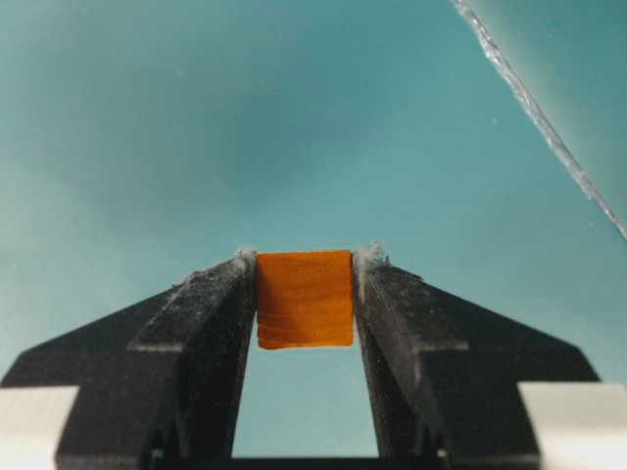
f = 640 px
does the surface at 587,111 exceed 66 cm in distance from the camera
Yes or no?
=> No
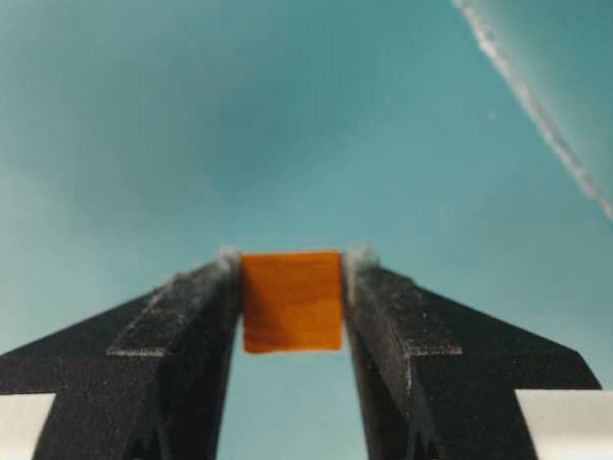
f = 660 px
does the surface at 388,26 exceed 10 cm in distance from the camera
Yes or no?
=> Yes
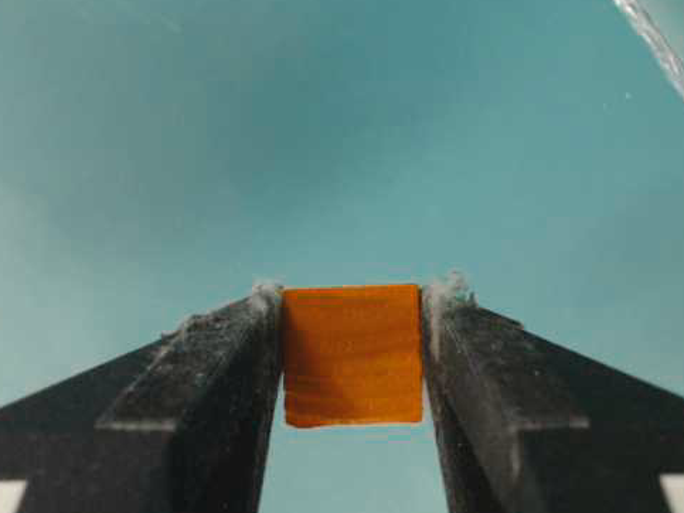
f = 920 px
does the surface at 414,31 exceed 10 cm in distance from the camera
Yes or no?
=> Yes
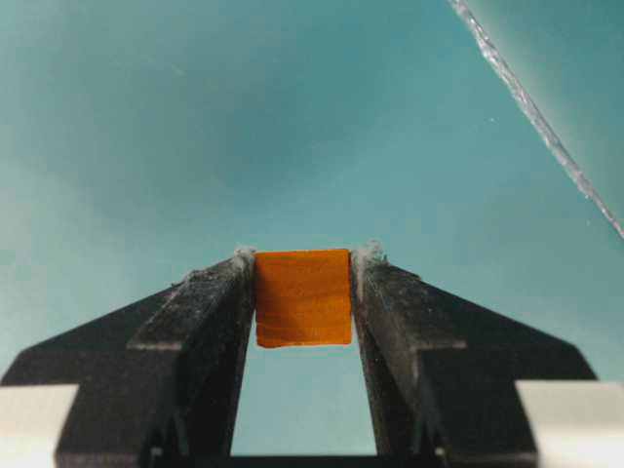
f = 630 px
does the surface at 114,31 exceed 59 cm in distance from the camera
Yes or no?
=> No
